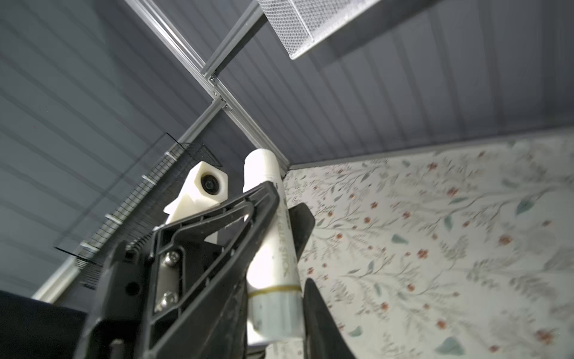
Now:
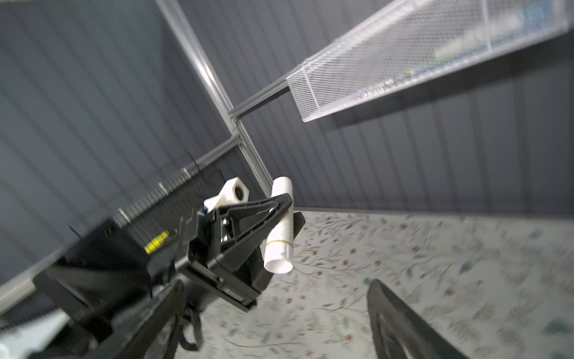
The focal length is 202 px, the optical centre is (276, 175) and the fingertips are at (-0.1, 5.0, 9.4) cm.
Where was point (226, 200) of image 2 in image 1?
[191, 201]
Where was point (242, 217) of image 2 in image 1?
[204, 235]
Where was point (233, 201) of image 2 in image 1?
[201, 202]
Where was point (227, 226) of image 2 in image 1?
[176, 264]
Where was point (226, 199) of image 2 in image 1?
[192, 199]
